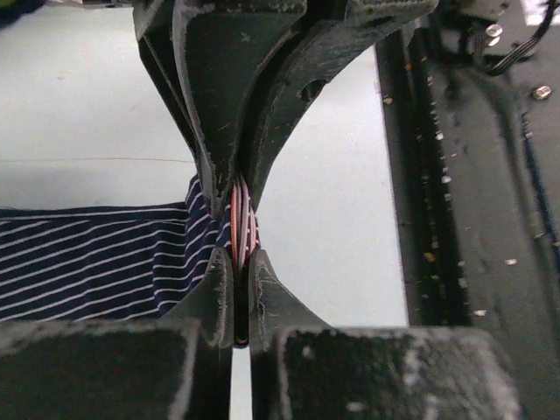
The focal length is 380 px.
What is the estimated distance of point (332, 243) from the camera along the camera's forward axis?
9.12 inches

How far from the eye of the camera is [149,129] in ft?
0.82

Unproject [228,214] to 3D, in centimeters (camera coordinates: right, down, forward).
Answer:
(-2.1, 0.2, 14.8)

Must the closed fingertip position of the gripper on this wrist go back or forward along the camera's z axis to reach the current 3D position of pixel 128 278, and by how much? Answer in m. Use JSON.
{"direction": "forward", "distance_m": 0.057}

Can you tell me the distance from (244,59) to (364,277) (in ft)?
0.55

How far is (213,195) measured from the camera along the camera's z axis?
151 mm

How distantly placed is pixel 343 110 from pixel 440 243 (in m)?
0.11

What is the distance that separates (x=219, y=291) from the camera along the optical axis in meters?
0.10

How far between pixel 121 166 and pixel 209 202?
0.358 ft

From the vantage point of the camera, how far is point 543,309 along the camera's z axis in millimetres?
225

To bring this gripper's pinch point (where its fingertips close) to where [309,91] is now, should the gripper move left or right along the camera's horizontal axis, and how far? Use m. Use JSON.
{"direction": "right", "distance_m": 0.023}

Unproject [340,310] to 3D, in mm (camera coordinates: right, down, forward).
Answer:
(34, 57, 217)

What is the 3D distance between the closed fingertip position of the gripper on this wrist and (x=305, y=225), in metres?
0.09

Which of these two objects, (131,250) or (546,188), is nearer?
(131,250)

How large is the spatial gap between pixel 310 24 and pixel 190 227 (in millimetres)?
153

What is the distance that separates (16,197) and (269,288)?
0.670 feet

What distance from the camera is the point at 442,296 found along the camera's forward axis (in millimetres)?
234

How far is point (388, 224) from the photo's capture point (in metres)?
0.24

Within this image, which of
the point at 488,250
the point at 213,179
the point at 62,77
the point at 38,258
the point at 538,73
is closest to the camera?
the point at 213,179

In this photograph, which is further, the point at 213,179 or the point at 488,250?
the point at 488,250

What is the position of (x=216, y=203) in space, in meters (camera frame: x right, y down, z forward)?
(-0.026, -0.003, 0.153)

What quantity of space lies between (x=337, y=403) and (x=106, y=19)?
1.087ft

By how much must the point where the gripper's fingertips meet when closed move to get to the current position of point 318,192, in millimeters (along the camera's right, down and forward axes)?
(38, -31, 95)

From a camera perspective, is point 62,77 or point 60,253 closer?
point 60,253

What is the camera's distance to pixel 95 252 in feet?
0.69

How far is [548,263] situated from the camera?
0.24 meters

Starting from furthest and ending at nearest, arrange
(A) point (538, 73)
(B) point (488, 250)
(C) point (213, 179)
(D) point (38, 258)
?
(A) point (538, 73), (B) point (488, 250), (D) point (38, 258), (C) point (213, 179)
